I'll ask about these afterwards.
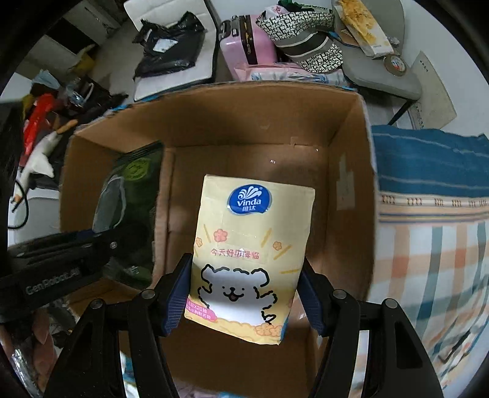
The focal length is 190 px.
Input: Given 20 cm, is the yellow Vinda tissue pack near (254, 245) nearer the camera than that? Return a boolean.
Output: true
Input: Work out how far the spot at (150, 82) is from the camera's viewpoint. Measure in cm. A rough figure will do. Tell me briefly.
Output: 61 cm, roughly.
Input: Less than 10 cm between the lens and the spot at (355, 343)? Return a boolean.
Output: true
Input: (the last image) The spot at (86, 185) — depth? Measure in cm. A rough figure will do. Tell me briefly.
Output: Looks like 20 cm.
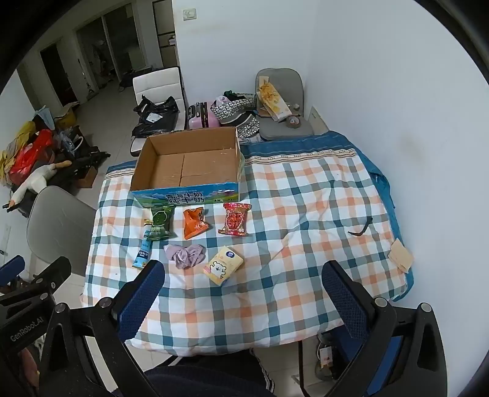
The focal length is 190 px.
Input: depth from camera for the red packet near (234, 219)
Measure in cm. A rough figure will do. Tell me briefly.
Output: The depth is 55 cm.
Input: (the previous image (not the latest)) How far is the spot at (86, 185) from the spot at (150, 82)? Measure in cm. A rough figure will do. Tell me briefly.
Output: I get 67 cm.
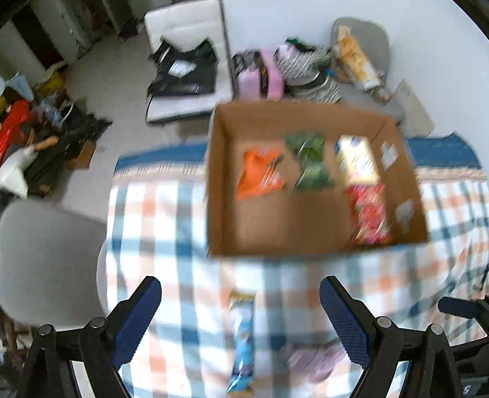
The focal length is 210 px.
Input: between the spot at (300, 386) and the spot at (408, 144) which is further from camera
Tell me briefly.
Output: The spot at (408, 144) is deeper.
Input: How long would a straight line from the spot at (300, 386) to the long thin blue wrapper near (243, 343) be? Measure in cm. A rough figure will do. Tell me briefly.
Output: Looks like 14 cm.
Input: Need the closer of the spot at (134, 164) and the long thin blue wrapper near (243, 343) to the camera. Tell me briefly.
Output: The long thin blue wrapper near (243, 343) is closer to the camera.
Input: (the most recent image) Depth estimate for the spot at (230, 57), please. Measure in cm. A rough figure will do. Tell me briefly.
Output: I'd say 100 cm.
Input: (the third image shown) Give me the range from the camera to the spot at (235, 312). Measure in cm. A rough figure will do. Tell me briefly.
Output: It's roughly 30 cm from the lens.
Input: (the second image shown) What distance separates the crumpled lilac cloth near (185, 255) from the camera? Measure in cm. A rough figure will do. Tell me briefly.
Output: The crumpled lilac cloth near (185, 255) sits about 48 cm away.
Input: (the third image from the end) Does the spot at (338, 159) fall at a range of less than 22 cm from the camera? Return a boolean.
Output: true
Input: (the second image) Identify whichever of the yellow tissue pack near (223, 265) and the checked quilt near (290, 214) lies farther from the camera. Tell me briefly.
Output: The checked quilt.
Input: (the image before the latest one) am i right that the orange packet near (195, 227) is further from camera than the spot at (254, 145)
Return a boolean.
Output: false
